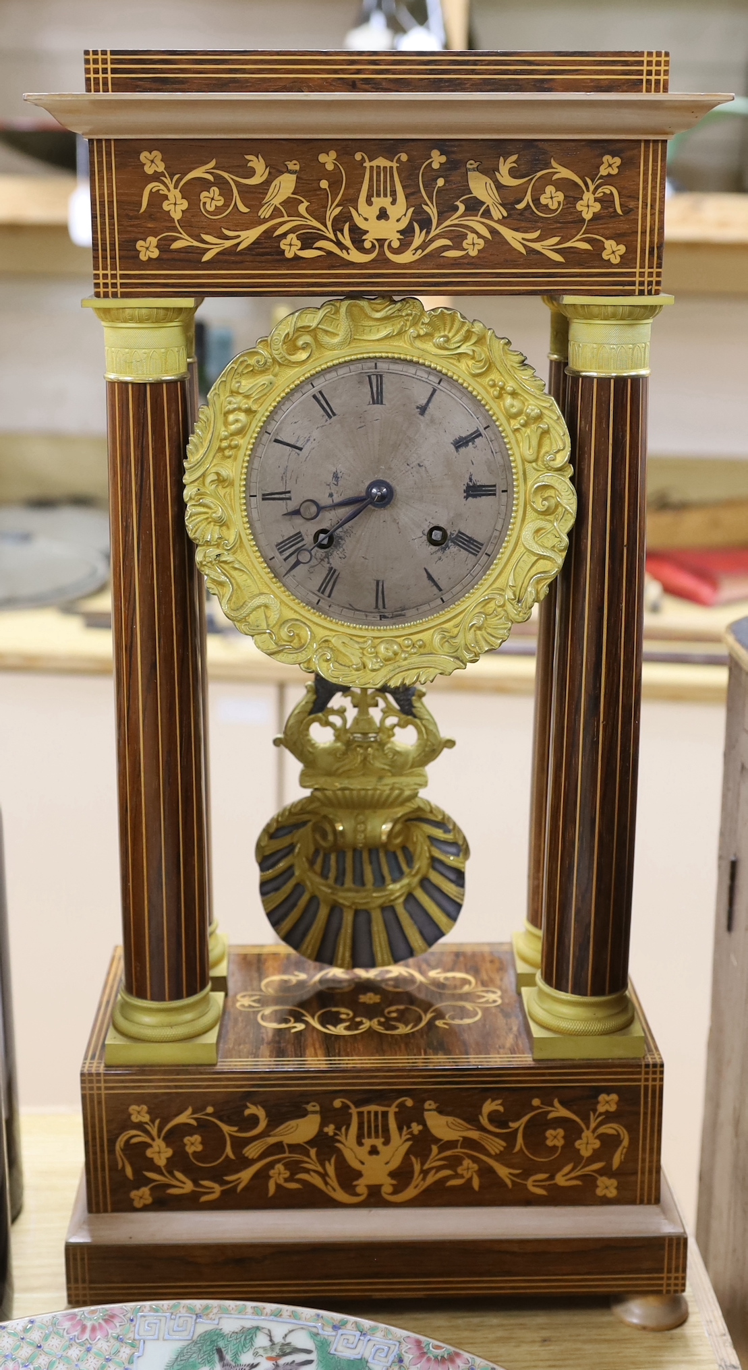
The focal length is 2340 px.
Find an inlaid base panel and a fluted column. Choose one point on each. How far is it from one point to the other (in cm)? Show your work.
Inlaid base panel: at (378, 1251), depth: about 83.7 cm
Fluted column: at (156, 690), depth: about 81.7 cm
Gap in the image plane: about 21.6 cm
Depth gap = 83.7 - 81.7 = 2.0 cm
Straight-line distance = sqrt(gap in the image plane^2 + depth gap^2) = sqrt(21.6^2 + 2.0^2) = 21.7 cm
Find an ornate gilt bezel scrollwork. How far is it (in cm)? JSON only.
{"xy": [235, 455], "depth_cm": 80.3}
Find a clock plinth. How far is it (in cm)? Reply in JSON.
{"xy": [374, 1145], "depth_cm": 84.6}
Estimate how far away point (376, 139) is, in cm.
77.4
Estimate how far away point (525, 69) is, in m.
0.77
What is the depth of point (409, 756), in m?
0.88
